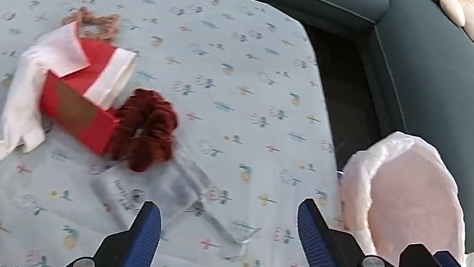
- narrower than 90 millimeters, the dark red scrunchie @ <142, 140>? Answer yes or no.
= yes
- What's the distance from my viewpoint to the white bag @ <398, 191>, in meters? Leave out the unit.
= 0.485
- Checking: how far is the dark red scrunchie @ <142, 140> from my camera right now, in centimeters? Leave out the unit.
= 27.9
